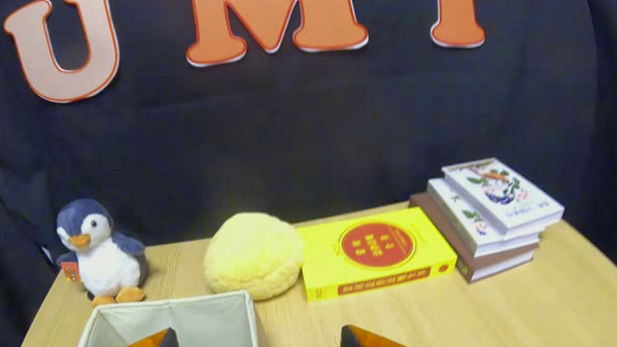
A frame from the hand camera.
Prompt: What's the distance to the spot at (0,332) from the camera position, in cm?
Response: about 53.3 centimetres

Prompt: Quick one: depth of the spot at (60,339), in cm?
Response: about 39.7 centimetres

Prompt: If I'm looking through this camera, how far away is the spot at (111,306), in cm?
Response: about 30.6 centimetres

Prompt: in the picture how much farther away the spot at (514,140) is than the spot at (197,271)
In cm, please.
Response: about 20.4 centimetres

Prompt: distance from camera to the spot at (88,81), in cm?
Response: about 59.0 centimetres

